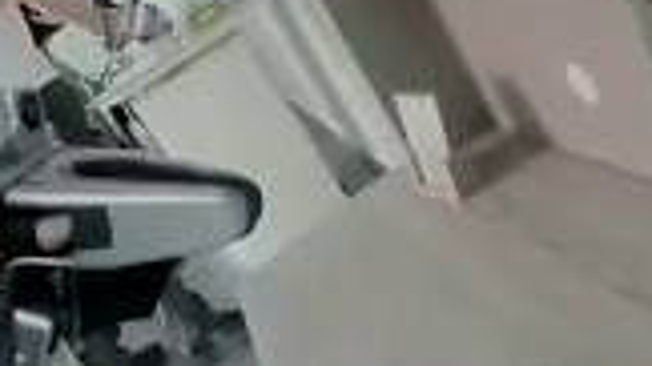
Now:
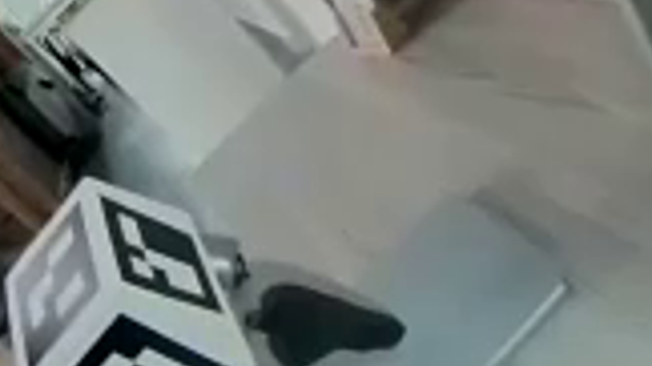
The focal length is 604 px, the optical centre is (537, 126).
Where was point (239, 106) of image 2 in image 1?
[298, 219]
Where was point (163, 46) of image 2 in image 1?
[223, 134]
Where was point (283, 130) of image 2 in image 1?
[342, 259]
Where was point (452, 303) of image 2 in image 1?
out of view
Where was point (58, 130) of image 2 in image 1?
hidden
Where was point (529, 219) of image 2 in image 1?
out of view
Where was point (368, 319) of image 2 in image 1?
out of view
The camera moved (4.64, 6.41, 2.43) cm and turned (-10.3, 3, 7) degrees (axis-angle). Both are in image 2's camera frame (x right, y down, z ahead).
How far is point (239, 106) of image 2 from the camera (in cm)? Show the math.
Match in image 1: (298, 219)
Lens distortion: too large to triangulate
Estimated depth ≈ 130.6 cm
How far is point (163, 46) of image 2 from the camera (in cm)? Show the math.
Match in image 1: (223, 134)
Lens distortion: too large to triangulate
Estimated depth ≈ 116.9 cm
